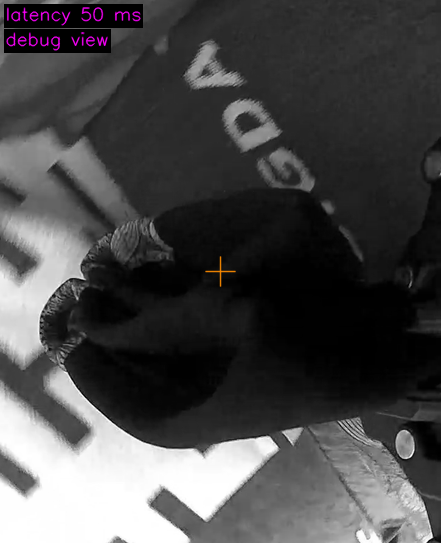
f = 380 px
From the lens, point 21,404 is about 21 cm away.
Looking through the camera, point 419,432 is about 7 cm away.
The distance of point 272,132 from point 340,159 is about 4 cm.
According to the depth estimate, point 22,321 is 21 cm from the camera.
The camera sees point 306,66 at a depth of 18 cm.
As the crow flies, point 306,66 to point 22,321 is 22 cm.
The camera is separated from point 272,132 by 21 cm.
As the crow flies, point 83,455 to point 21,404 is 6 cm.
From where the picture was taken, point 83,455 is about 22 cm away.
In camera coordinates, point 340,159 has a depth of 20 cm.
